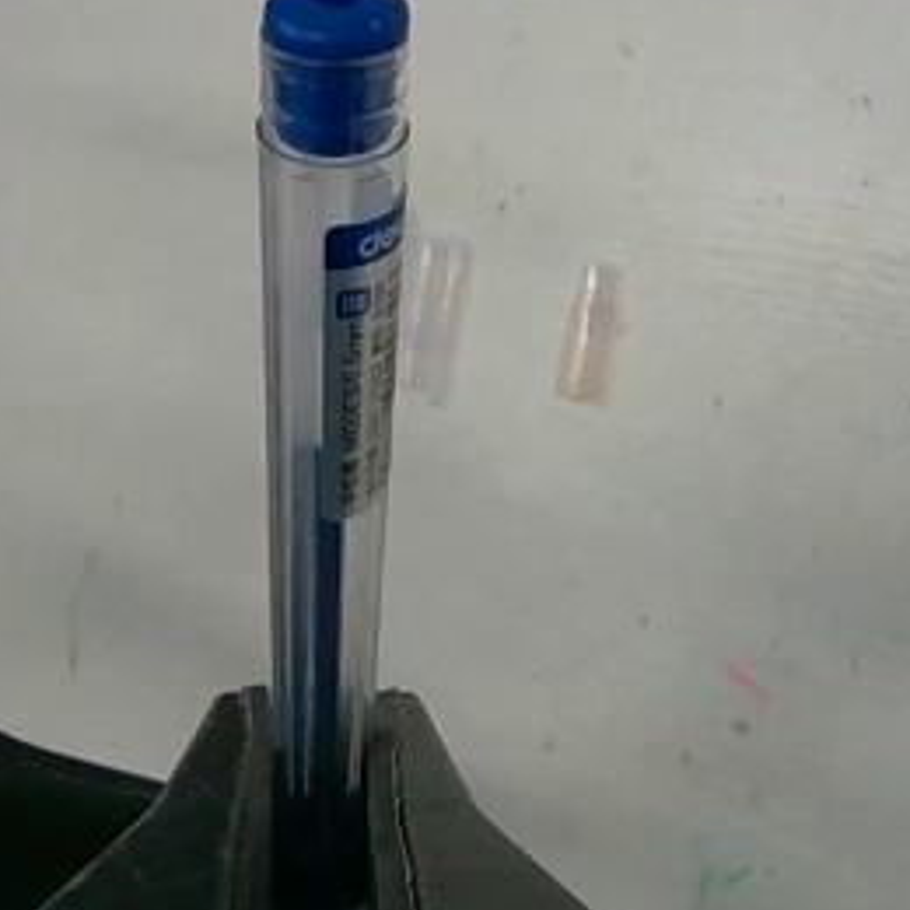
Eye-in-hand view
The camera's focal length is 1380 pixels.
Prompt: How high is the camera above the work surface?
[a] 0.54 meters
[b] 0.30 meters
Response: [b] 0.30 meters

